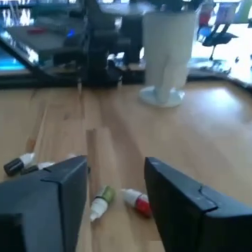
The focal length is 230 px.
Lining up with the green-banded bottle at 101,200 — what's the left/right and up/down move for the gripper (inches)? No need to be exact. 0 to the left, then 5 down
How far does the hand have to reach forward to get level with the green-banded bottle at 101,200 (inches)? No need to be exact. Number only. 5
